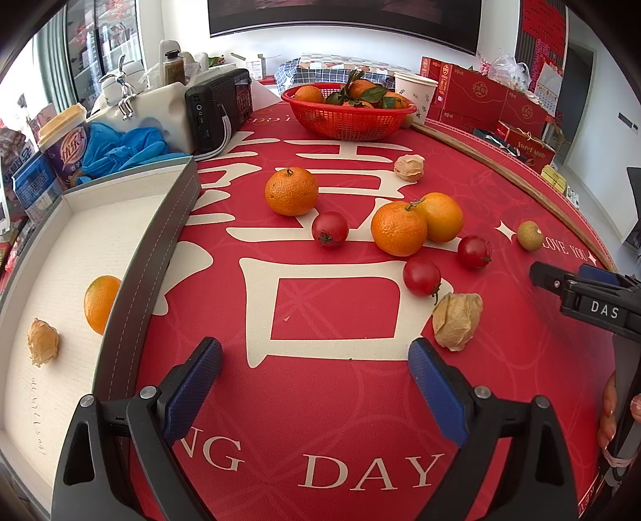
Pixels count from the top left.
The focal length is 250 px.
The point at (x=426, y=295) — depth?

12.5cm

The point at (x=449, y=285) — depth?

13.9cm

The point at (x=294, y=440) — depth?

9.1cm

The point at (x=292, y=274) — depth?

14.4cm

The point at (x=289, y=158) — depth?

23.0cm

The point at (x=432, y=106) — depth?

98.9cm

